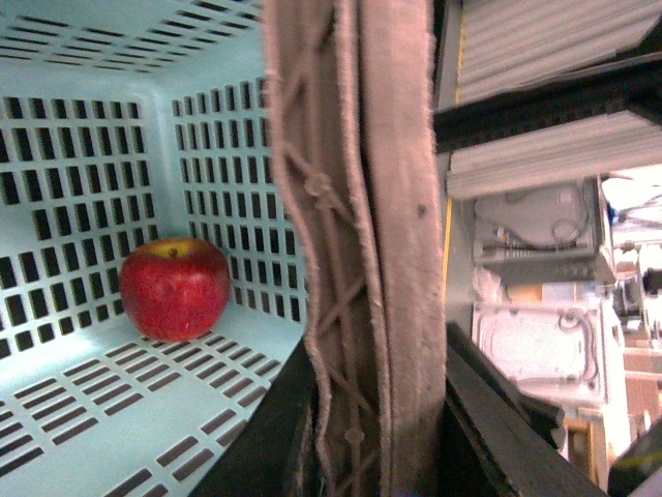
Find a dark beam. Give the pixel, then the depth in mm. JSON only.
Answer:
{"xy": [548, 104], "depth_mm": 723}

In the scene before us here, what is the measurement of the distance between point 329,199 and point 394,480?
0.169 ft

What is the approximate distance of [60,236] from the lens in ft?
0.953

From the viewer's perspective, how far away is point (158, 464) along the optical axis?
8.85 inches

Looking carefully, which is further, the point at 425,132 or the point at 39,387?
the point at 39,387

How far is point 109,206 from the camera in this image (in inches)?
12.37

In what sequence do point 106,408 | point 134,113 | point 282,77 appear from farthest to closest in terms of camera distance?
point 134,113 > point 106,408 > point 282,77

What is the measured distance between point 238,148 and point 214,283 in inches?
4.09

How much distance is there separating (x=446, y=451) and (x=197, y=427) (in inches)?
8.23

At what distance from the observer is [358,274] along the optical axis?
74 millimetres

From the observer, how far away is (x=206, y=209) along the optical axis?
0.343m

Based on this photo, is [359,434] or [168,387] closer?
[359,434]

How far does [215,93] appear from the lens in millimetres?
306

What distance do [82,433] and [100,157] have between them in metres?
0.189

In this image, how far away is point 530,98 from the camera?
0.738 metres

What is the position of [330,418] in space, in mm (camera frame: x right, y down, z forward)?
(0, 30, 75)

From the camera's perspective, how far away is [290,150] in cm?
7.3

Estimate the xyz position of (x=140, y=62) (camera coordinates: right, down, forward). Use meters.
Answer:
(-0.130, -0.130, 0.280)
